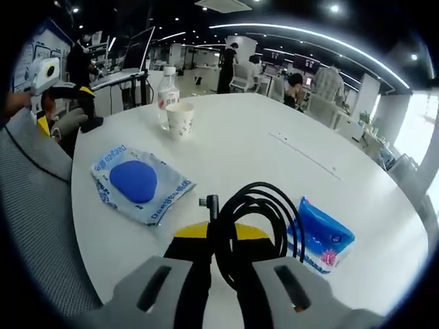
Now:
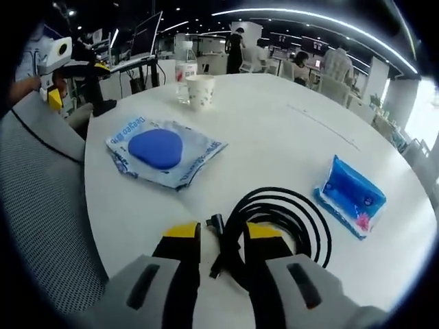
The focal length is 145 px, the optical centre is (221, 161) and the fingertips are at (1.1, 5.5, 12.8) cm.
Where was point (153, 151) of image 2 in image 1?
[131, 184]
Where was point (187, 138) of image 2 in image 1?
[161, 174]
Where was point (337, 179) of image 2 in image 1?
[305, 219]
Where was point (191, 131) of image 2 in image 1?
[165, 167]
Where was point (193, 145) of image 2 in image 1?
[166, 182]
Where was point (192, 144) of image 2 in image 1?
[165, 181]
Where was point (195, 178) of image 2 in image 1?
[164, 217]
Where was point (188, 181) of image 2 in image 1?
[157, 220]
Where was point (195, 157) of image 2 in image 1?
[166, 196]
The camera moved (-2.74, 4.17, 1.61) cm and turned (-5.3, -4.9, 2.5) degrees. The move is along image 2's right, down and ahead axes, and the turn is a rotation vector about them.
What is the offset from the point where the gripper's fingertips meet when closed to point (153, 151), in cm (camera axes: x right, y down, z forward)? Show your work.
Same point in image 1: (131, 184)
Lens distortion: too large to triangulate
Depth by eye ~ 20.6 cm
Right of the camera ~ -10.5 cm
Down from the camera ~ -1.5 cm
From the fingertips = (right, down, depth) - fingertips = (-10.5, -1.5, 20.6) - (1.1, 5.5, 12.8) = (-11.6, -7.0, 7.8) cm
Between the fingers? no
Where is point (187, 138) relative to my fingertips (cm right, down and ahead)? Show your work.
Same point in image 1: (161, 174)
Lens distortion: small
Without the rotation = (161, 174) rotated by (5.3, 4.9, -2.5) degrees = (176, 163)
Disparity in y = 163 - 138 = 25 px
Pixels from centre = 163 - 161 = 2 px
Depth = (focal length * move down - pixels from centre * move ahead) / disparity = (145 * 4.17 - 2 * 1.61) / 25 = (604.65 - 3.22) / 25 = 601.43 / 25 = 24.1 cm
Right of the camera ~ -5.9 cm
Down from the camera ~ -3.9 cm
From the fingertips = (right, down, depth) - fingertips = (-5.9, -3.9, 24.1) - (1.1, 5.5, 12.8) = (-7.0, -9.4, 11.3) cm
Between the fingers? no
